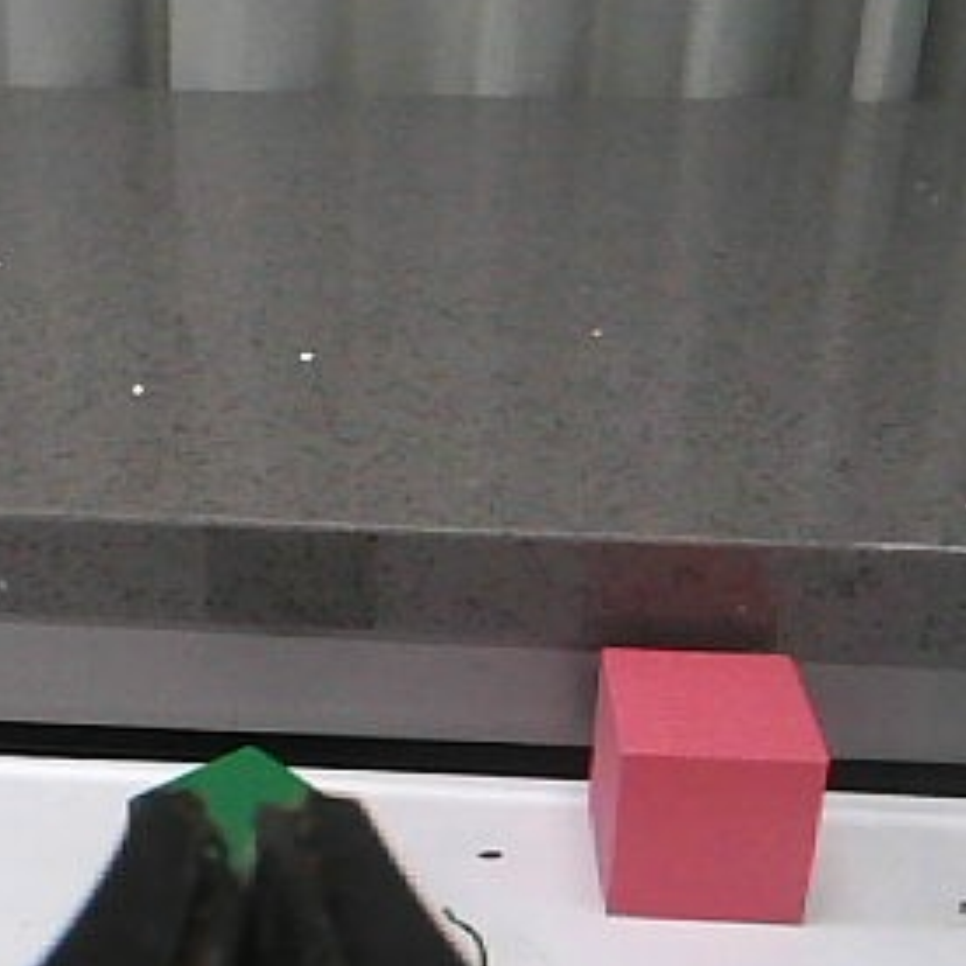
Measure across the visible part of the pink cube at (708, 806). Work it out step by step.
Actual size: about 8.1 cm
Edges: (703, 918), (715, 656)
Size in the image = sqrt((715 - 703)^2 + (918 - 656)^2) = 262 px
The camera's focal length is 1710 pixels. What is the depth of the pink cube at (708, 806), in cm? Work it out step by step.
Distance from the camera = focal length * actual size / size in the image = 1710 * 8.1 / 262 = 52.9 cm
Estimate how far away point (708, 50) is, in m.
1.11
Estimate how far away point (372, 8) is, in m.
1.15
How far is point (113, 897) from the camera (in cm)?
10.4
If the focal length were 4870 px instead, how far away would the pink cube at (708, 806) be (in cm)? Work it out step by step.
Distance from the camera = focal length * actual size / size in the image = 4870 * 8.1 / 262 = 150.6 cm
